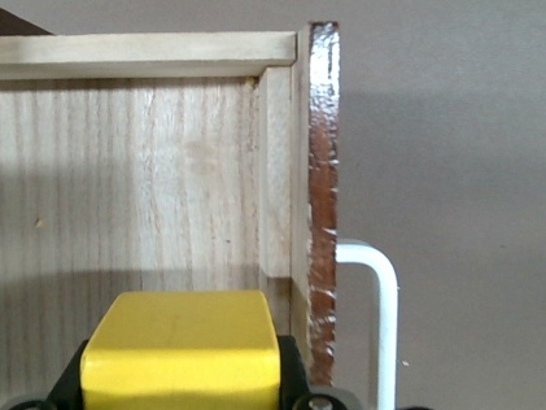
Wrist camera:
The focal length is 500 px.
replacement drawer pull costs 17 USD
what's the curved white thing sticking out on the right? a handle
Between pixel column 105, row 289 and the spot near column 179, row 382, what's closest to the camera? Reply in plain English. Of pixel column 105, row 289 and the spot near column 179, row 382, the lower depth value goes to the spot near column 179, row 382.
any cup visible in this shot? no
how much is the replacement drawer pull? The replacement drawer pull costs 17 USD.
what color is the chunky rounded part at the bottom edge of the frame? yellow
